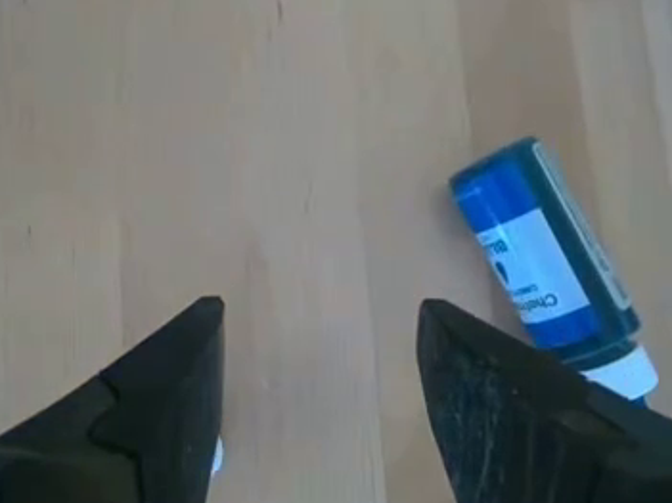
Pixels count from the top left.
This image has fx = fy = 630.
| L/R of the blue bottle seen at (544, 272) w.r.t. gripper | right |
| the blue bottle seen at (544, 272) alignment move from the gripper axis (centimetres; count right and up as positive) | (8.7, -3.1) |
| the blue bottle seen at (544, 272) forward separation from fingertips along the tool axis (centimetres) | 9.7 |
